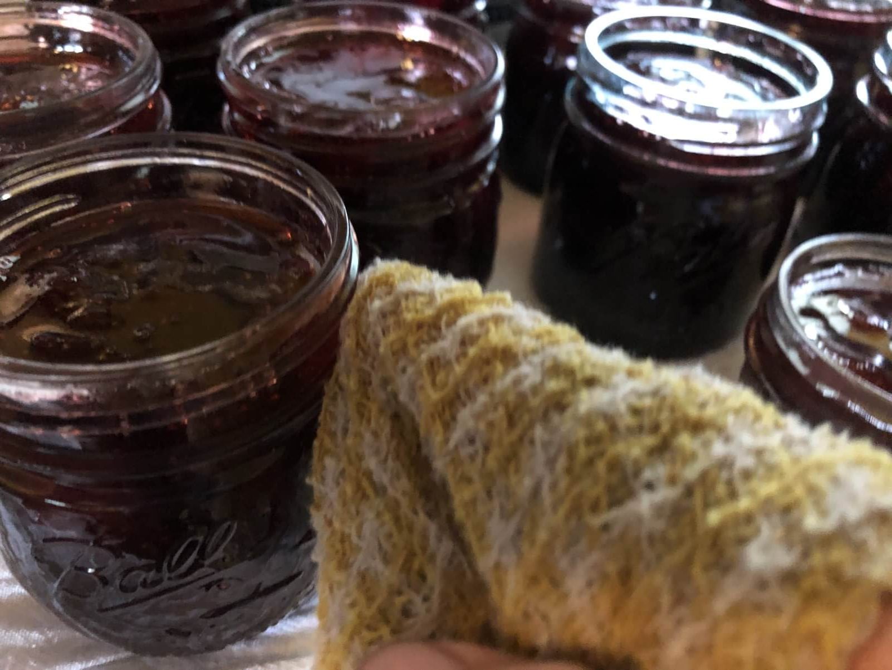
Prompt: Pick the farther one: the glass mason jar seen at (675, 176) or point (744, 505).
Response: The glass mason jar seen at (675, 176).

Prompt: Need depth of the jar rim seen at (700, 103) from the camera. In centimeters, please.
Response: ~30.3 centimeters.

Prompt: How far does the camera sit from point (167, 40)? In centimeters, please.
Response: ~34.0 centimeters.

